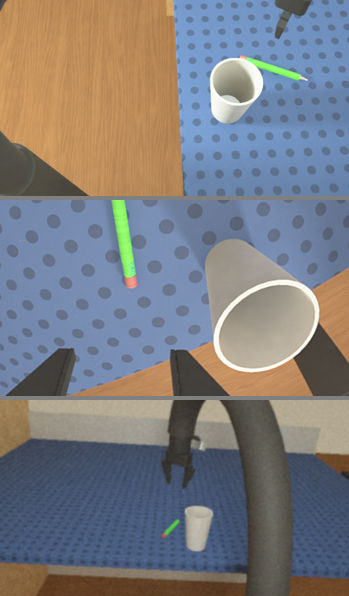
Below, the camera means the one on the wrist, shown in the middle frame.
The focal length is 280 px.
**Where's the cup relative to the claw, left or right?**
right

**Please report the distance between the lens and the pen. (Unit: meters) Roughly is fine. Leave out the unit.**
0.23

**how far in front of the tool tip is the cup, along the approach
(Unit: meters) Roughly is fine. Leave out the unit.**
0.09

**Looking through the wrist camera, do I go up or down to face the pen head-on?**
up

